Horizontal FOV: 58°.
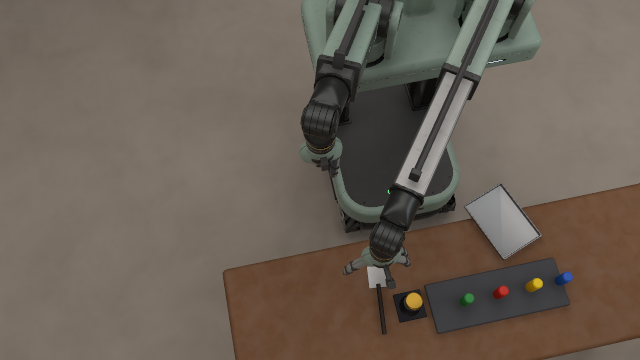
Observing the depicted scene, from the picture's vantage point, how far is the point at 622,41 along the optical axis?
273.6 centimetres

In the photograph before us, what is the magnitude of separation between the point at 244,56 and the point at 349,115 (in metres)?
0.708

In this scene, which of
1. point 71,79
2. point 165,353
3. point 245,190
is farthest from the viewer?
point 71,79

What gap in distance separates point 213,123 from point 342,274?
4.230ft

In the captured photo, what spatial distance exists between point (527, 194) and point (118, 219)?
1740 millimetres

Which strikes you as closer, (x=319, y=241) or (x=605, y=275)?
(x=605, y=275)

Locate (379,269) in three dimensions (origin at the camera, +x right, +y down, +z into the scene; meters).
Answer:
(0.159, 0.239, 1.547)

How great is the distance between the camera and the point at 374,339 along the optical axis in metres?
1.487

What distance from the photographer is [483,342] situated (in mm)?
1482

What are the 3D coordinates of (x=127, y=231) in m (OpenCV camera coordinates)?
(-0.807, 0.216, 2.427)

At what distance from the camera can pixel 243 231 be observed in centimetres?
242.2

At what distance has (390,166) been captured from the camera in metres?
2.240

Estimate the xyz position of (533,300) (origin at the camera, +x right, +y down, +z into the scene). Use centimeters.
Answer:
(55.6, 31.4, 150.8)

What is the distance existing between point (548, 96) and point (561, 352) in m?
1.484

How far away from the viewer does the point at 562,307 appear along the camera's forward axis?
1.511 m

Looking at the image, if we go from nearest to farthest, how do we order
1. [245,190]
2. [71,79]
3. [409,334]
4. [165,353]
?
1. [409,334]
2. [165,353]
3. [245,190]
4. [71,79]

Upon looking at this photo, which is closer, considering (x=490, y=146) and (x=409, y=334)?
(x=409, y=334)

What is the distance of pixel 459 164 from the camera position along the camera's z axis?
2521 mm

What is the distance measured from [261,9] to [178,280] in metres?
1.357

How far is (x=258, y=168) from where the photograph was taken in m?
2.523

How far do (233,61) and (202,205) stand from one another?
71.8 cm

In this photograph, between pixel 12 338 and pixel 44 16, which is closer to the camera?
pixel 12 338

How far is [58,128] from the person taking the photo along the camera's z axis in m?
2.602
